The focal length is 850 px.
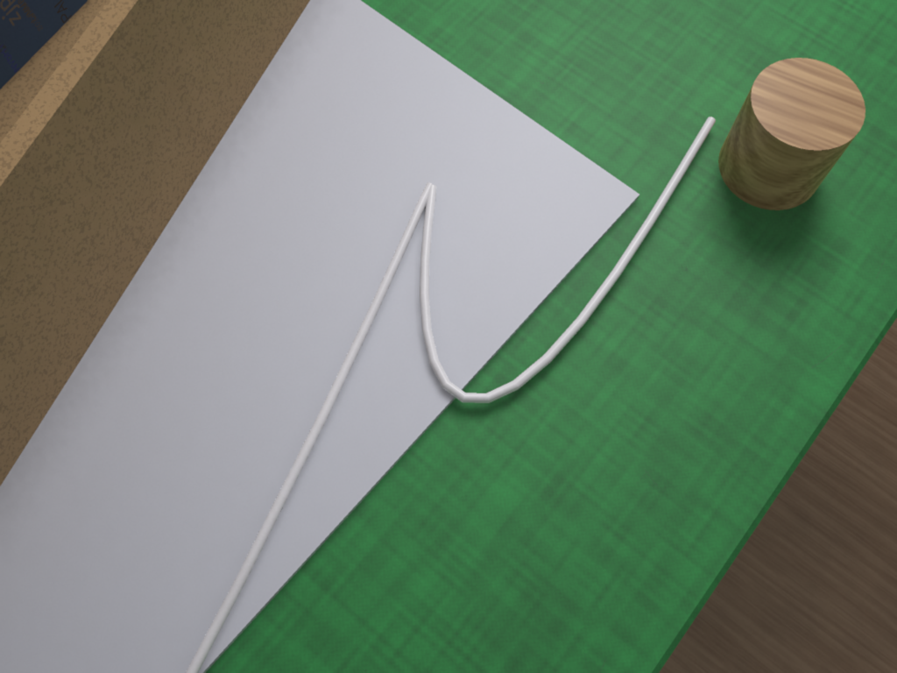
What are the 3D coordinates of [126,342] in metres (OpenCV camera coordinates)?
(-0.104, 0.002, 0.275)

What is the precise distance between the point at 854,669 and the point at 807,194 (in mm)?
756

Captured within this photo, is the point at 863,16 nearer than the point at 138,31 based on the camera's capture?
No

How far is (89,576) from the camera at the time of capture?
0.247 metres

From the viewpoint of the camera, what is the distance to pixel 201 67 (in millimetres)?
275

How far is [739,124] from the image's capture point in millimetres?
281

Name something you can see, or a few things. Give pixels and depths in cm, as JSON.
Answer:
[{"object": "cylinder", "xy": [790, 132], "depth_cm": 26.6}]

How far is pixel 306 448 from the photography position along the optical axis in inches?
10.16

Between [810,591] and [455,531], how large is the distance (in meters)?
0.778

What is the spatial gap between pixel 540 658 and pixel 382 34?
228 millimetres

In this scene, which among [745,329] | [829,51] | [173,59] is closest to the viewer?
[173,59]

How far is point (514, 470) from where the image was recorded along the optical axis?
0.261 metres

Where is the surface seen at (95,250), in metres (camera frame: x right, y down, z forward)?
(-0.107, -0.026, 0.258)

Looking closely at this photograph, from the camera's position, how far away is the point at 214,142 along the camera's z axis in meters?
0.301

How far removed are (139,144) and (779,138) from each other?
0.197 metres

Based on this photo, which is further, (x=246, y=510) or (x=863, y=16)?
(x=863, y=16)

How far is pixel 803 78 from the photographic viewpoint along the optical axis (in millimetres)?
274

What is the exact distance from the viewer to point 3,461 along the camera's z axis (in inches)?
10.00
